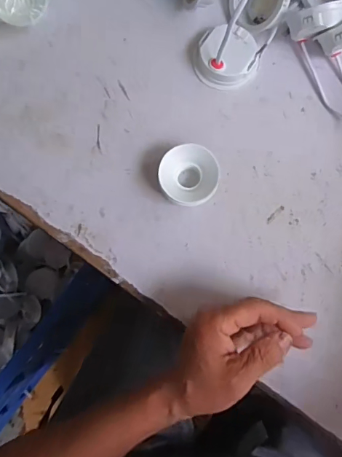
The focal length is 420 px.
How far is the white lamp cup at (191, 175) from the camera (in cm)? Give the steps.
Opposite edges: (188, 143), (188, 207)
Physical size ~ 6.2 cm
Apparent size = 207 - 143 = 64 px
Distance from the camera = focal length * physical size / apparent size = 420 * 6.2 / 64 = 40.7 cm
